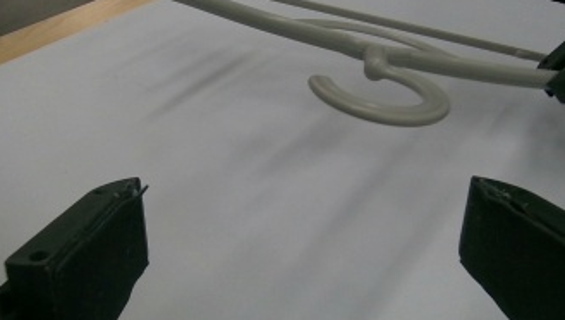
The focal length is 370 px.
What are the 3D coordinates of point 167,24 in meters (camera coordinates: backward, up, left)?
(-0.406, 0.147, 0.126)

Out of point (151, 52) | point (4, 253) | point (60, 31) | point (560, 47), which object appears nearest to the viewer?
point (4, 253)

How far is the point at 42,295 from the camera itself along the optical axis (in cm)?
5.8

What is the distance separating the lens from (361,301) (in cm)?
21.1

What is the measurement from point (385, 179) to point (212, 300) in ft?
0.482

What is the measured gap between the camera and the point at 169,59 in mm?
364

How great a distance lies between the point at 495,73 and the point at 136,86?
0.925 ft

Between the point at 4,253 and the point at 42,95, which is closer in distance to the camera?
the point at 4,253

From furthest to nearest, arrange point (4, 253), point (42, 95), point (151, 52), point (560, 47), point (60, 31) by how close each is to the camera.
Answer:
point (60, 31), point (151, 52), point (42, 95), point (560, 47), point (4, 253)

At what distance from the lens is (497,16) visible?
0.439m

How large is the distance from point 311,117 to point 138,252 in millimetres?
241

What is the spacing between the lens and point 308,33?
0.241m

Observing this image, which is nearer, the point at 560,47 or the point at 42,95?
the point at 560,47

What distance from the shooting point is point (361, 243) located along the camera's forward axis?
0.777ft

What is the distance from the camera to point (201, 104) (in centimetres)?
32.0

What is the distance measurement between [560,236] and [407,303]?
6.27 inches

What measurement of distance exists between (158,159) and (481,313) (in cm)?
23.2

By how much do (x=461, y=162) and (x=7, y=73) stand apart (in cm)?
40.6

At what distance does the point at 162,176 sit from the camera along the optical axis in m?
0.266

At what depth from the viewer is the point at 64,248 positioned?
0.063 m

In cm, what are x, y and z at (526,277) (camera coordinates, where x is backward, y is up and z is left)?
(-7.6, -2.4, -4.9)

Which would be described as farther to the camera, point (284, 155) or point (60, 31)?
point (60, 31)

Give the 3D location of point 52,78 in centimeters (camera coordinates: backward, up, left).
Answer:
(-33.7, 7.6, 21.4)
